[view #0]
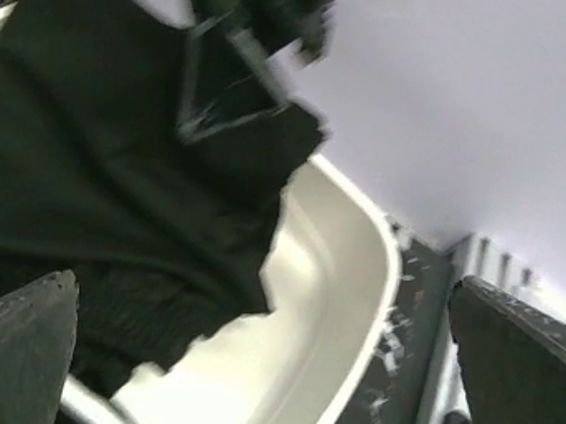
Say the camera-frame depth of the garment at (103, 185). Approx. 0.442 meters.
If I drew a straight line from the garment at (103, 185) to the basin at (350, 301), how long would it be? Approx. 0.213 meters.
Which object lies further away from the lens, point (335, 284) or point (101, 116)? Point (335, 284).
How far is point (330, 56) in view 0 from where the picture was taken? Approx. 0.614 meters.
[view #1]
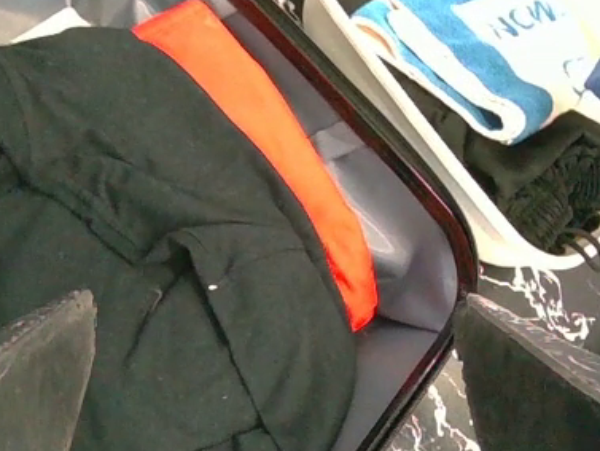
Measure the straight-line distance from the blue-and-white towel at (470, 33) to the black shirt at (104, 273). Approx. 0.377 meters.
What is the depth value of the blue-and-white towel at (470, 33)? Approx. 0.545 meters.
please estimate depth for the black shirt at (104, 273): Approx. 0.352 meters.
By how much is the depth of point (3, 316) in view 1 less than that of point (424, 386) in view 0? 0.242 meters.
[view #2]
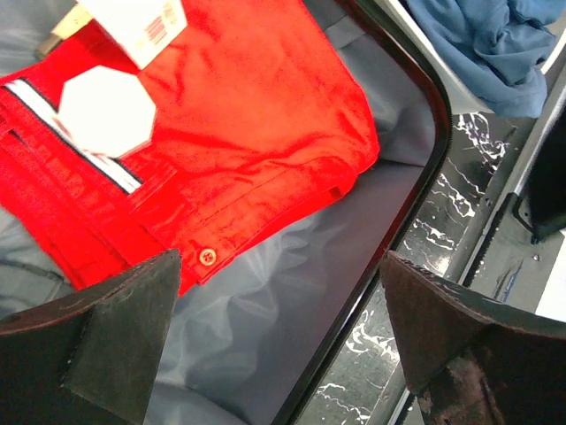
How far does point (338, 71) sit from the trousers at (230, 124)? Approx. 0.111 meters.
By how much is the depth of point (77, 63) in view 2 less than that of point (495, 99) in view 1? 0.219 meters.
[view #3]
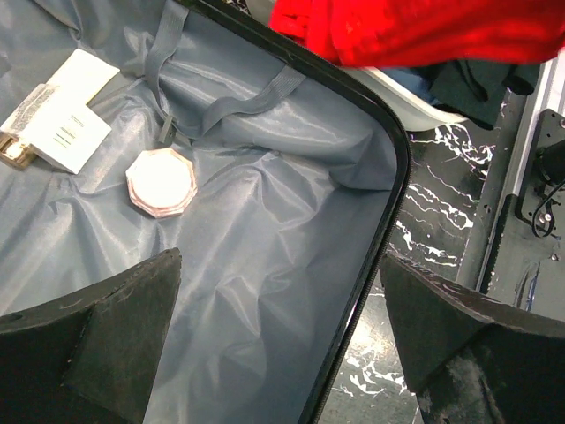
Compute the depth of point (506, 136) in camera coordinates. Approx. 0.508 meters.
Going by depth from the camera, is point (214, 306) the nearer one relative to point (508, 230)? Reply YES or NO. YES.
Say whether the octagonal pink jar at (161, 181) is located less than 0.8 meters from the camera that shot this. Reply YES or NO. YES.
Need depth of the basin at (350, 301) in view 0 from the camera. Approx. 0.517 meters.
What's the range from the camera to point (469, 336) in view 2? Approx. 0.080 meters.
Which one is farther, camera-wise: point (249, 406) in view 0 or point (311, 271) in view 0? Point (311, 271) in view 0.
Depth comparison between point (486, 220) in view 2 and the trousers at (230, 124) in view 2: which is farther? Point (486, 220) in view 2.
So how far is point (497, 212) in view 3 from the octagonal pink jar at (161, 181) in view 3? Approx. 0.440 meters.
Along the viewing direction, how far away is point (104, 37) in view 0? Approx. 0.458 meters.
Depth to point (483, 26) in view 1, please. Approx. 0.556 meters.
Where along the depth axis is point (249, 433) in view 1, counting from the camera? Approx. 0.350 meters.
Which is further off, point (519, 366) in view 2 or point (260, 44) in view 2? Point (260, 44) in view 2.
